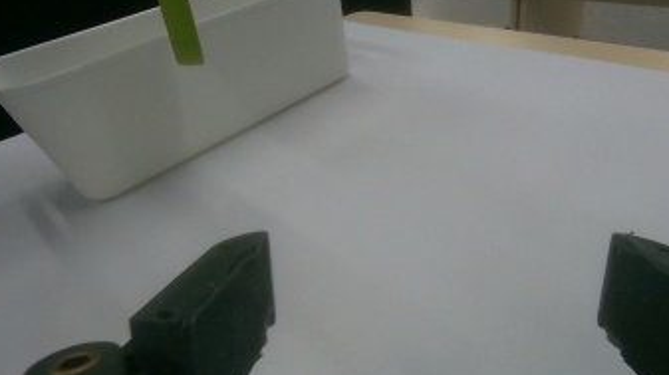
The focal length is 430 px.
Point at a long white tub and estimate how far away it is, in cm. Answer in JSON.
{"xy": [173, 98], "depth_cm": 32.3}
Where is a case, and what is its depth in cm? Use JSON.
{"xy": [247, 74], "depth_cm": 35.4}
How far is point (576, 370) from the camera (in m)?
0.181
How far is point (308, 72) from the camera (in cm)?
39.4
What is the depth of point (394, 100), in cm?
38.7
